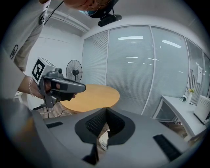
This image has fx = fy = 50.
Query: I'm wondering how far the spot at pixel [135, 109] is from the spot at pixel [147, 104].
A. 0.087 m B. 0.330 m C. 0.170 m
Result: B
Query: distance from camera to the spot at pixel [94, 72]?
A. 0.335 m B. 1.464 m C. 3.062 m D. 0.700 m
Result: B
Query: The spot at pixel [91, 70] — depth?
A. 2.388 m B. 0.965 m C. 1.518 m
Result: C
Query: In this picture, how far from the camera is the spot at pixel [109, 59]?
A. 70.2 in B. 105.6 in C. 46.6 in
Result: C
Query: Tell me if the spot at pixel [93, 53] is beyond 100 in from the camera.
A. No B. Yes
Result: A
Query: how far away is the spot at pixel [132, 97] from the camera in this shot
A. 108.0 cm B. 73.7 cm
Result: A
